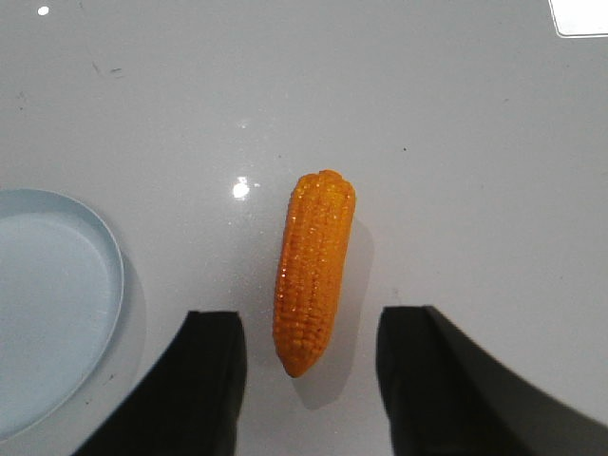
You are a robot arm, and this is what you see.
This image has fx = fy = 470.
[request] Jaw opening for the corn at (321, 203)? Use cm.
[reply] 4.0 centimeters
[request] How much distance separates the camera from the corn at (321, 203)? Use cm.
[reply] 30.7 centimeters
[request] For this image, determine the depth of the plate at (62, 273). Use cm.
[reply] 35.1 centimeters
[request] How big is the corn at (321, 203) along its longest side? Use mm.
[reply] 137 millimeters
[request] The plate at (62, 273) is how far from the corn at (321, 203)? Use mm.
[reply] 203 millimeters
